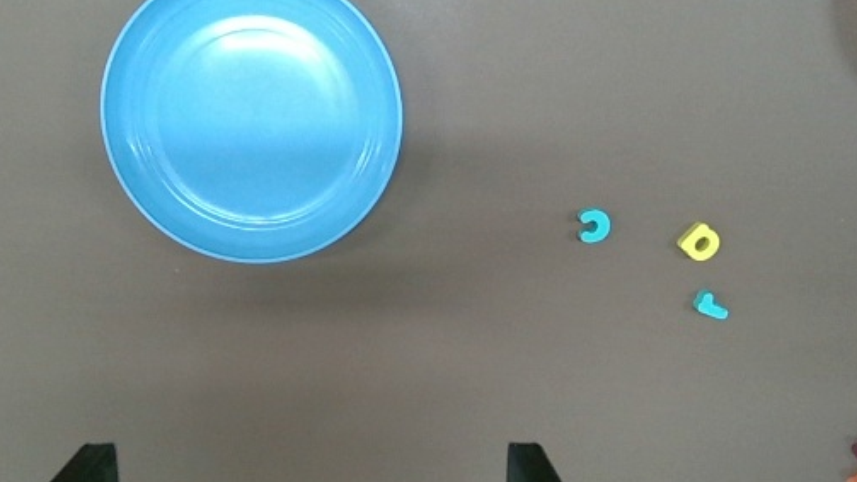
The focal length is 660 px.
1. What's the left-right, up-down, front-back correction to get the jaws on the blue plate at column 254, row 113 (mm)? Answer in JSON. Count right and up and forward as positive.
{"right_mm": -60, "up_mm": 102, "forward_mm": 302}
